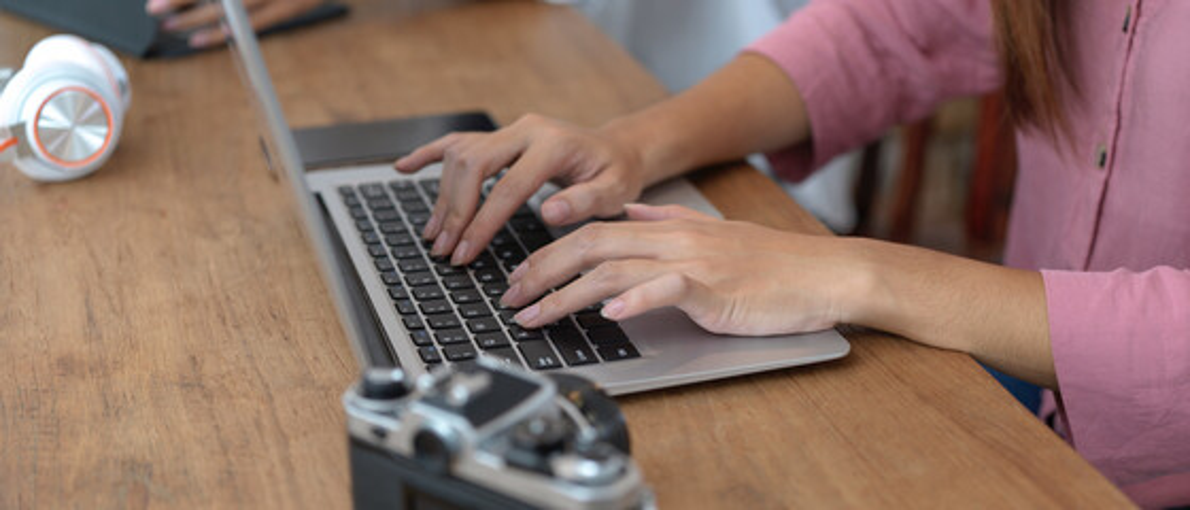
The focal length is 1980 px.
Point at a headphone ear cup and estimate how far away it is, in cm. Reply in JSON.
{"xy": [83, 62], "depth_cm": 121.6}
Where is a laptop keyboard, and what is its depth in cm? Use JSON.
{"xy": [470, 287], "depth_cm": 109.6}
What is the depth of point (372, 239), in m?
1.149
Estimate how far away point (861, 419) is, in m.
0.988
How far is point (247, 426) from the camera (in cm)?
98.1
